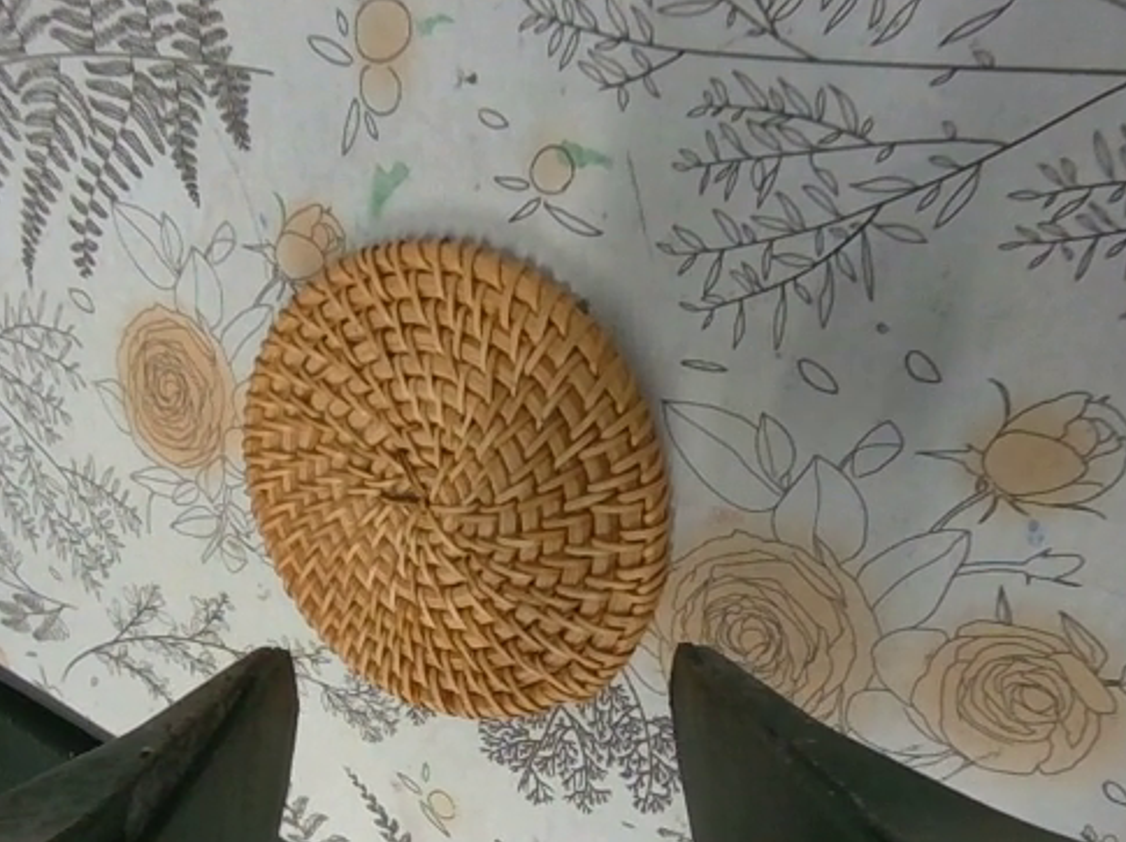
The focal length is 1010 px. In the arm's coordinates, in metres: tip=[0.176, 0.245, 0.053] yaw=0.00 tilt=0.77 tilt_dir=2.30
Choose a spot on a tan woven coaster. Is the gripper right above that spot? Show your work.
Tan woven coaster: at (453, 460)
Spot straight below the gripper: (612, 583)
Offset right in the image: about -0.035 m
Offset up in the image: about 0.018 m
Image right, in the arm's axes = (cos(yaw), sin(yaw)) = (cos(0.00), sin(0.00)) = (1.000, 0.000)
Image up, in the arm's axes = (-sin(yaw), cos(yaw)) = (0.000, 1.000)
Move = offset right * image right + offset up * image up = -0.035 * (1.000, 0.000) + 0.018 * (0.000, 1.000) = (-0.035, 0.018) m
Target = tip + move = (0.176, 0.245) + (-0.035, 0.018) = (0.141, 0.263) m
Distance to move = sqrt((-0.035)^2 + 0.018^2) = 0.039 m
Lined up (within 0.02 m)? 0.039 >= 0.02, so no
